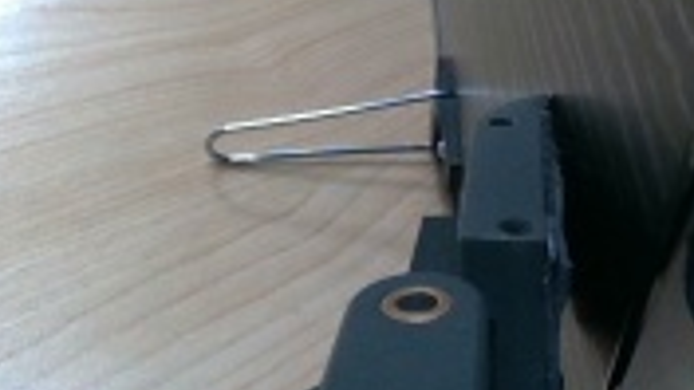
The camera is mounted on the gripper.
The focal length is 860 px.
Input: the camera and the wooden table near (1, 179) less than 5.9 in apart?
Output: no
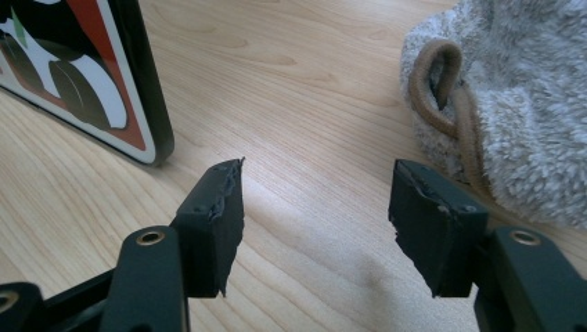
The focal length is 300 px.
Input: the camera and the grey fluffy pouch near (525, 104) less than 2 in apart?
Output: no
